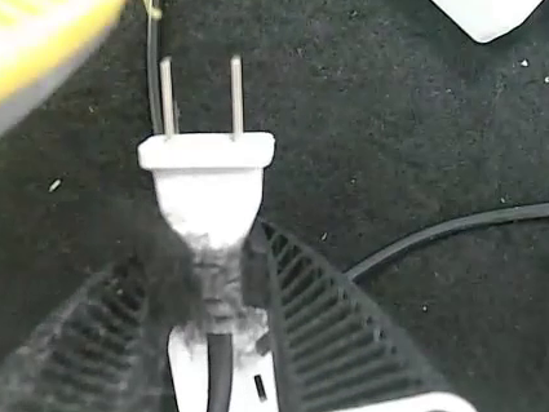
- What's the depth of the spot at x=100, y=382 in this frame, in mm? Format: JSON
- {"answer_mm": 89}
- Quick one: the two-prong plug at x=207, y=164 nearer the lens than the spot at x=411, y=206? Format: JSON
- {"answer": true}
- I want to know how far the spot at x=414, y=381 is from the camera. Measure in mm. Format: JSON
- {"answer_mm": 87}
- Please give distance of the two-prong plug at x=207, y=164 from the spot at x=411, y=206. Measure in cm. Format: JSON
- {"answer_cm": 8.4}
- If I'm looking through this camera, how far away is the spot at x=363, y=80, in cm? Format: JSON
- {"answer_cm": 16.9}
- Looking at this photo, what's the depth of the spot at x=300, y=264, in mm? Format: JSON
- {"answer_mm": 113}
